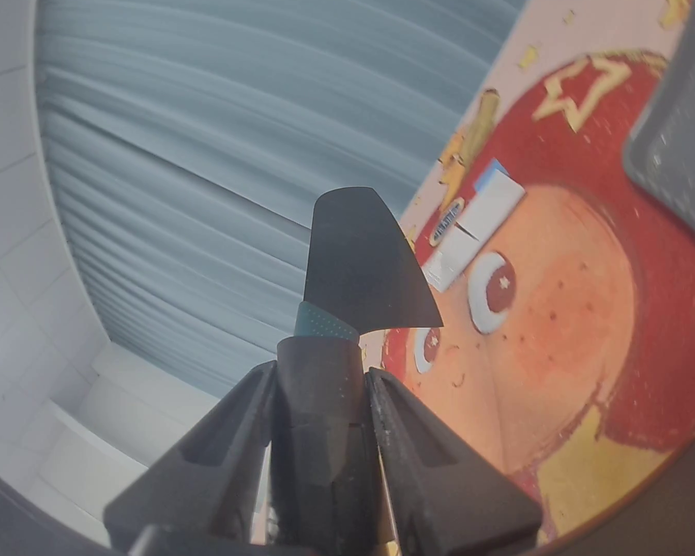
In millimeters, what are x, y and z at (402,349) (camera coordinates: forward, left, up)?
(283, -57, -76)

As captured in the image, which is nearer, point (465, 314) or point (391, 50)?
point (465, 314)

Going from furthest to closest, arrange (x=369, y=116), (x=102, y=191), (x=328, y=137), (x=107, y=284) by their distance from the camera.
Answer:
1. (x=107, y=284)
2. (x=102, y=191)
3. (x=328, y=137)
4. (x=369, y=116)

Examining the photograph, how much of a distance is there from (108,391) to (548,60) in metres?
4.392

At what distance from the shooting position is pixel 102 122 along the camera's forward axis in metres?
0.854

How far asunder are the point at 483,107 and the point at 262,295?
56.57 inches

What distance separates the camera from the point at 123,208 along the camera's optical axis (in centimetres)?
122.7

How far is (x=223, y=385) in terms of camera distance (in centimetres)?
268.7

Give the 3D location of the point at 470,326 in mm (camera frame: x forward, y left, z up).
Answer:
(195, -92, -38)

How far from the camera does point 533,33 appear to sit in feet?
0.649

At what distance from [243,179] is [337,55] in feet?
1.965

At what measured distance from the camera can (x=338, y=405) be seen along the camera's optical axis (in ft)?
0.241

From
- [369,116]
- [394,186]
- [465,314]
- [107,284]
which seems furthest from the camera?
[107,284]

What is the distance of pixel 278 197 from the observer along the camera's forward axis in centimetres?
102.0

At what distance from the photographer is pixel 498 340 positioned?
16.3 cm

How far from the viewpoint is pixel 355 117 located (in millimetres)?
787

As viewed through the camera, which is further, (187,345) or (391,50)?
(187,345)

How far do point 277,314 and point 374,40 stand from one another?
1.460m

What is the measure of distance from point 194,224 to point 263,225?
41.4 centimetres

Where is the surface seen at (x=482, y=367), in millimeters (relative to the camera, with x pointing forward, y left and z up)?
(168, -88, -60)

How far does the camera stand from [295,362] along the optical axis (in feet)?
0.268

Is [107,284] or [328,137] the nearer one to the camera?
[328,137]

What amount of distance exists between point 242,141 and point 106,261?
1.738 meters
